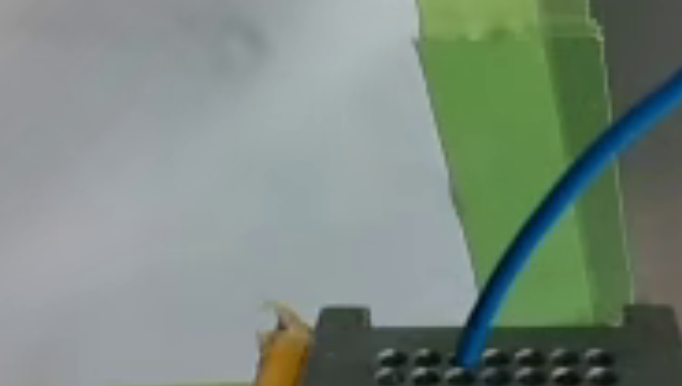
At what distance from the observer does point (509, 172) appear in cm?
28.6

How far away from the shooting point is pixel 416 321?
33.5cm

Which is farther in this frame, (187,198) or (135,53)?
(187,198)

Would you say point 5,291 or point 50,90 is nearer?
point 50,90

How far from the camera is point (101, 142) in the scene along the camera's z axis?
12.34 inches

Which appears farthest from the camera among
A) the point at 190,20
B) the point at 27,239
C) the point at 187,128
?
the point at 27,239

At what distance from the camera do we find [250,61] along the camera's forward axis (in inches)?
11.05

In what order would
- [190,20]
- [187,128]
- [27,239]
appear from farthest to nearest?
[27,239] → [187,128] → [190,20]

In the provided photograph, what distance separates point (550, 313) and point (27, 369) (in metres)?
0.184

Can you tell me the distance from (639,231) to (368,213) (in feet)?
0.243

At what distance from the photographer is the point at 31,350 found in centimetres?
38.7

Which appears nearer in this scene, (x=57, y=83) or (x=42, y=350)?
(x=57, y=83)

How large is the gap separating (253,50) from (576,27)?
79 mm

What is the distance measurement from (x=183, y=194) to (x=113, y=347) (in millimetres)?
82

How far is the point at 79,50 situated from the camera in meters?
0.293

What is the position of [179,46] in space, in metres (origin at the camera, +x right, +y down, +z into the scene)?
(-0.039, -0.036, 0.283)

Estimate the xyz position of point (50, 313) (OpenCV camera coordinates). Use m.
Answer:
(-0.092, 0.039, 0.371)

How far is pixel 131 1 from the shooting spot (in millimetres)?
279

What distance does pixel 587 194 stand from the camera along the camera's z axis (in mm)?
286

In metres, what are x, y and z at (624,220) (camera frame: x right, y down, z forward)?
(0.075, 0.007, 0.290)

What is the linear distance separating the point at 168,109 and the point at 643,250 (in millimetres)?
132

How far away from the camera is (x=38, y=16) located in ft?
0.948
